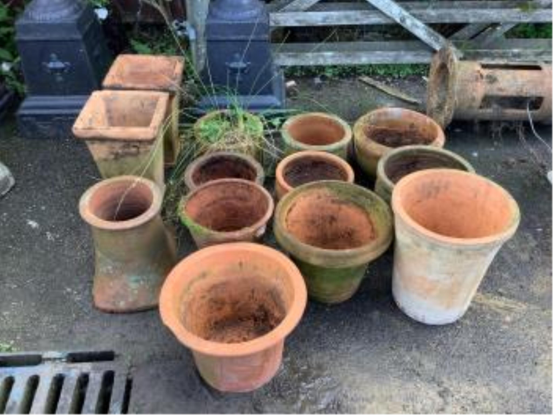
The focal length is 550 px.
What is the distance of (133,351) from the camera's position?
91.3 inches

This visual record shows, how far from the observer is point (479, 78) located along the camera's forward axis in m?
3.27

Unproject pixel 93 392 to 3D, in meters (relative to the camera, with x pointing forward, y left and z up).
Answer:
(2.16, 0.71, -0.72)

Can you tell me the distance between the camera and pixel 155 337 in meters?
2.38

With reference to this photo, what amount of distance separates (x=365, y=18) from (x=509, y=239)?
1.85m

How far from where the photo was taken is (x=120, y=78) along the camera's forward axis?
10.2ft

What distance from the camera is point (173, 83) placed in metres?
3.03

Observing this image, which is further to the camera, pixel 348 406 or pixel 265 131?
pixel 265 131

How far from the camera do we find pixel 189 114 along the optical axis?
11.2 ft

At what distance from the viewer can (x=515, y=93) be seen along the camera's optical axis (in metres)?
3.26

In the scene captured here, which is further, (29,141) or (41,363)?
(29,141)

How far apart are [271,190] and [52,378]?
1457 mm

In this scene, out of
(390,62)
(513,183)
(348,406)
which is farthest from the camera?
(390,62)

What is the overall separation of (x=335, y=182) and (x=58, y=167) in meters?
1.73

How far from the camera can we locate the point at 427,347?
2357mm

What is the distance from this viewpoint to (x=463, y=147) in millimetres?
3424

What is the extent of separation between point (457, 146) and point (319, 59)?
3.80 feet

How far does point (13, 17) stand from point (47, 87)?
0.80 meters

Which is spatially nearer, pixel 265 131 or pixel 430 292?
pixel 430 292

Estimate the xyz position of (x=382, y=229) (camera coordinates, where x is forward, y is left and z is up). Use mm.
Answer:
(2344, -450, -93)

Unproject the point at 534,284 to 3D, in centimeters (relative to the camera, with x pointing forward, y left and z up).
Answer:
(262, -122, -36)

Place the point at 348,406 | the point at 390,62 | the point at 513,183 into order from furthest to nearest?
the point at 390,62
the point at 513,183
the point at 348,406

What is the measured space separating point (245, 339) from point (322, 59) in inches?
89.9
